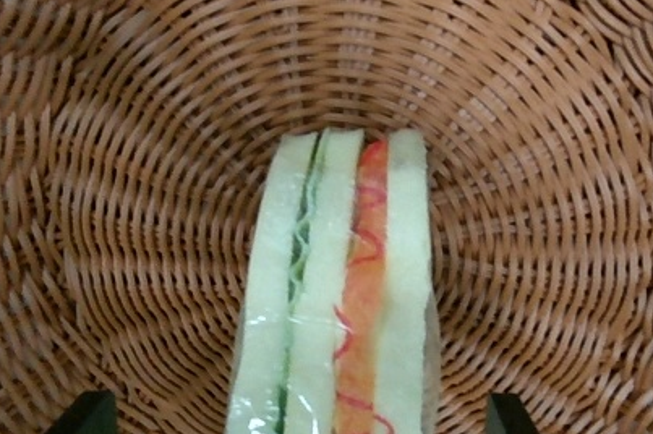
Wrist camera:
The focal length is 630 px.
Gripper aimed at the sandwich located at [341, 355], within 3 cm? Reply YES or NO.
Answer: YES
